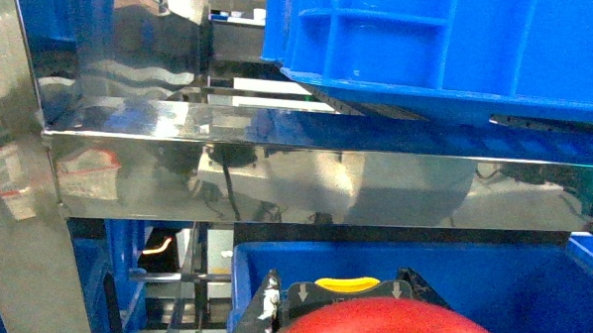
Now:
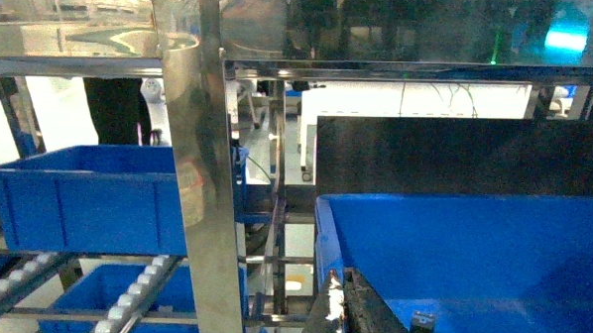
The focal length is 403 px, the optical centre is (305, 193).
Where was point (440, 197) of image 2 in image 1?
[368, 248]
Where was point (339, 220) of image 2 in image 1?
[259, 272]
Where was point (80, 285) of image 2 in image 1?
out of view
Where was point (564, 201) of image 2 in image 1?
[489, 251]
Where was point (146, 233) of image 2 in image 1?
hidden
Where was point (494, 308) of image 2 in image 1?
out of view
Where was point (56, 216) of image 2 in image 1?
out of view
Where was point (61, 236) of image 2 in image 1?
out of view
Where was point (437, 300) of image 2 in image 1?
out of view
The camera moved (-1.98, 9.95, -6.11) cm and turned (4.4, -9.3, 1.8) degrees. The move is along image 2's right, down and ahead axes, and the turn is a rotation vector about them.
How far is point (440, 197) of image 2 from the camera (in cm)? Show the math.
Same point in image 1: (368, 248)
Lens distortion: small
With the camera's turn undone = (368, 248) rotated by (-4.4, 9.3, -1.8) degrees = (441, 280)
Disparity in y = 280 − 197 = 83 px
Pixels from centre = 280 − 193 = 87 px
Depth = (focal length × move down − pixels from centre × move ahead) ÷ disparity = (403 × 9.95 − 87 × (-6.11)) ÷ 83 = (4009.85 − (-531.57)) ÷ 83 = 4541.42 ÷ 83 = 54.7 cm
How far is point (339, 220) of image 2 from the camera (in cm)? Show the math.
Same point in image 1: (259, 272)
Lens distortion: small
With the camera's turn undone = (259, 272) rotated by (-4.4, 9.3, -1.8) degrees = (327, 305)
Disparity in y = 305 − 220 = 85 px
Pixels from centre = 305 − 193 = 112 px
Depth = (focal length × move down − pixels from centre × move ahead) ÷ disparity = (403 × 9.95 − 112 × (-6.11)) ÷ 85 = (4009.85 − (-684.32)) ÷ 85 = 4694.17 ÷ 85 = 55.2 cm
